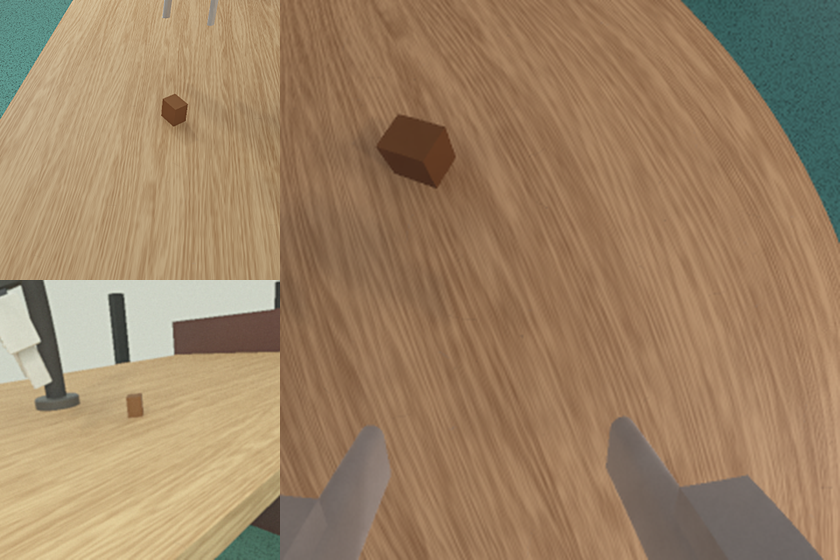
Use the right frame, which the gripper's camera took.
[request] Which one's nearer, point (791, 259) or point (633, 548)?
[reply] Point (633, 548).
[request] Would you say the block located at (417, 150) lies more than 0.1 m from where the camera is?
[reply] Yes.
[request] Could you estimate how far point (481, 339) is from the camera? Answer in m.
[reply] 0.194 m.
[request] Compute the norm of the vector from the block located at (417, 150) to point (481, 339). Answer in m.
[reply] 0.106 m.
